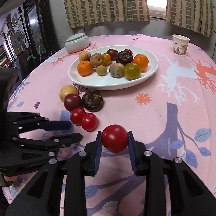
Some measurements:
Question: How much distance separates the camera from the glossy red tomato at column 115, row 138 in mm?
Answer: 104 mm

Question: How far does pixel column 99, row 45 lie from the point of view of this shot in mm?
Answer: 432 mm

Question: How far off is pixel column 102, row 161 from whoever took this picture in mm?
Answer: 141 mm

